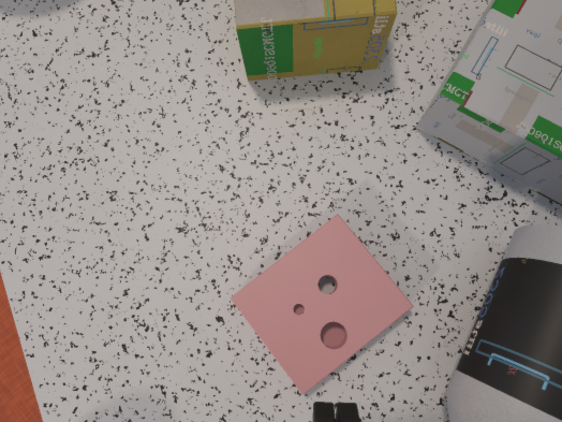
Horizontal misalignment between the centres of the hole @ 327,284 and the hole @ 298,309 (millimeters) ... 18
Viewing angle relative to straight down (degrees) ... 12
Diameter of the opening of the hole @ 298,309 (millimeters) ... 5
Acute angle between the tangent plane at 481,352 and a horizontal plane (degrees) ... 75
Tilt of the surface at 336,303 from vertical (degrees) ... 90
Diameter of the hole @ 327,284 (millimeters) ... 9
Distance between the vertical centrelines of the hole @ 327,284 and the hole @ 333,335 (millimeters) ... 23
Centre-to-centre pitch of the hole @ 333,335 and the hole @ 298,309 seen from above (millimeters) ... 20
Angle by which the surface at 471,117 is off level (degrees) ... 89
